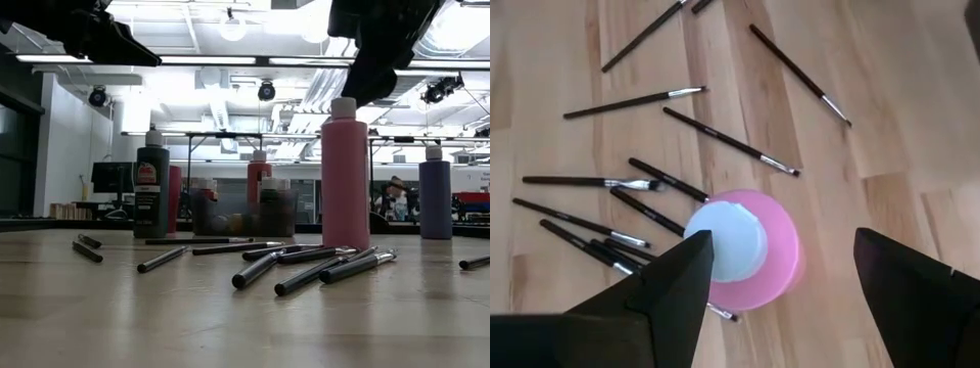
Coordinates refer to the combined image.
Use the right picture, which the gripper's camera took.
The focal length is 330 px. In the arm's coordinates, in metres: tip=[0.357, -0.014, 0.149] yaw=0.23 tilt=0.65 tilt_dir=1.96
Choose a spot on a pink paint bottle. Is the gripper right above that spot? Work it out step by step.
Pink paint bottle: pixel (736, 245)
Going straight down, the gripper lands at: (795, 264)
Gap right in the image ≈ -0.019 m
Gap up in the image ≈ -0.001 m
Image right, in the arm's axes = (cos(yaw), sin(yaw)) = (cos(0.23), sin(0.23)) = (0.974, 0.228)
Image up, in the arm's axes = (-sin(yaw), cos(yaw)) = (-0.228, 0.974)
Move = gap right × image right + gap up × image up = -0.019 × (0.974, 0.228) + (-0.001) × (-0.228, 0.974) = (-0.018, -0.005) m
Target = tip + move = (0.357, -0.014) + (-0.018, -0.005) = (0.339, -0.019) m
Length of the move = √((-0.018)² + (-0.005)²) = 0.019 m
Lined up (within 0.02 m)? 0.019 < 0.02, so yes
